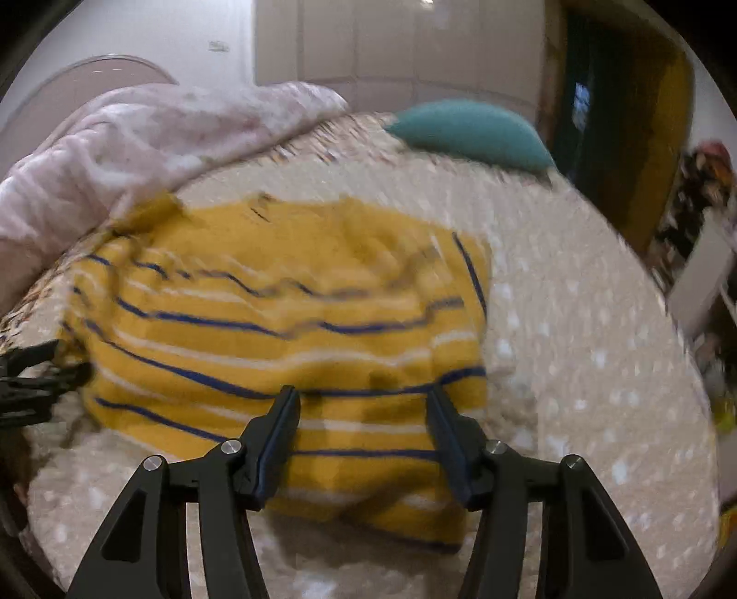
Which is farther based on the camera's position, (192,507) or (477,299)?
(477,299)

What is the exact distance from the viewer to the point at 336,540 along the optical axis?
0.10 m

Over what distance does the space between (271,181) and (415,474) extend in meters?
0.47

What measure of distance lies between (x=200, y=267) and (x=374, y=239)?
14.5 cm

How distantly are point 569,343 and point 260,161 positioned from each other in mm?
672

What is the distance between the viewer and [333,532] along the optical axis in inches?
3.89

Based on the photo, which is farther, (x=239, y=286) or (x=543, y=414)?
(x=239, y=286)

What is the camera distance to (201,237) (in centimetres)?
24.1

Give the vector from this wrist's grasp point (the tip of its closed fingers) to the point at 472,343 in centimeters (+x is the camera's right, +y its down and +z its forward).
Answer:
(5.5, -2.2, 0.9)

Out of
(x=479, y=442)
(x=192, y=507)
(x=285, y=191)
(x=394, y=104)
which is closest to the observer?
(x=479, y=442)

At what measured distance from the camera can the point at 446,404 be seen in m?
0.10

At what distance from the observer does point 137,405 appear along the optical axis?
11.4cm

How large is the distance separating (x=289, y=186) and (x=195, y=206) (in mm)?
157

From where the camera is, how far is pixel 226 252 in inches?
8.72

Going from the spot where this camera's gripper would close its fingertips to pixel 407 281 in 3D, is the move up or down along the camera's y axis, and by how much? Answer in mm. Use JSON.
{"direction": "up", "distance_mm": 59}

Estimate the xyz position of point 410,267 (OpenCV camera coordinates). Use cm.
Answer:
(3.3, -3.3, 19.0)

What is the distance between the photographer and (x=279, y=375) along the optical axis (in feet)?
0.42

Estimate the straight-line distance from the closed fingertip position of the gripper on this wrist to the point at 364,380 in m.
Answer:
0.007

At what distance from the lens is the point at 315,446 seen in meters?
0.11

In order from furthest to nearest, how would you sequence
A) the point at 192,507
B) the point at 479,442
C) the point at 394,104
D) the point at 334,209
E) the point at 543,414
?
1. the point at 394,104
2. the point at 334,209
3. the point at 543,414
4. the point at 192,507
5. the point at 479,442

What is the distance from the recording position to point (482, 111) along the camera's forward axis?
1.724 ft

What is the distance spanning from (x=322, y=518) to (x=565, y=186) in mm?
790

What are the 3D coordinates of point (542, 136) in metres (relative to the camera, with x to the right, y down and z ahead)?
(1.613, -1.611, 1.779)

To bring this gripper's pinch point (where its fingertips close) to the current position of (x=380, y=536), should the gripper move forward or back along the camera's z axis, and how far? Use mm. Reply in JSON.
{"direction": "back", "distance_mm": 33}

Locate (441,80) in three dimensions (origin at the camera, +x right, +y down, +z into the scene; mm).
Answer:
(533, -1594, 1378)

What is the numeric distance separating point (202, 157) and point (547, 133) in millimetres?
2770

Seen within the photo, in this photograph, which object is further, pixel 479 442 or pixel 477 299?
pixel 477 299
